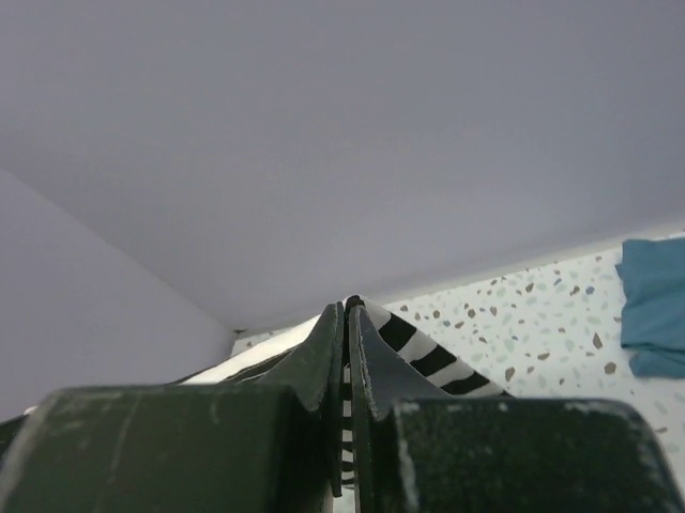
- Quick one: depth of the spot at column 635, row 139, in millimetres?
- About 581 millimetres from the camera.
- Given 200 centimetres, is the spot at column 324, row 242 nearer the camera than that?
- yes
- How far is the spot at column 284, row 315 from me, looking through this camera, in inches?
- The depth is 42.0 inches.
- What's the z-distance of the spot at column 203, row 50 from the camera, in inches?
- It's roughly 22.0 inches from the lens.
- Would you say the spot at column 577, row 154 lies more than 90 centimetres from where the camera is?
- no
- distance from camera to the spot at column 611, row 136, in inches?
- That's 22.9 inches.
